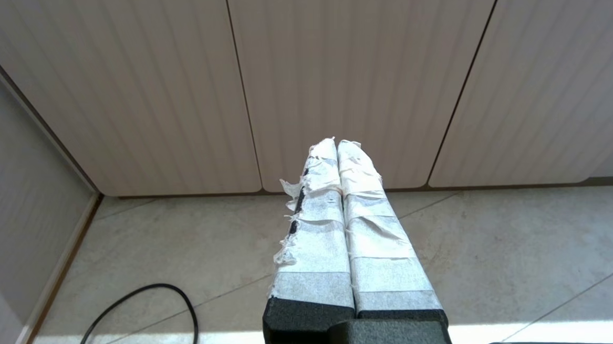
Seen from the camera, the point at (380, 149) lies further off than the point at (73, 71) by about 18 cm.
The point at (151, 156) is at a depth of 79 cm.
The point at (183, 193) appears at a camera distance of 90 cm.
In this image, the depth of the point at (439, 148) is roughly 80 cm.
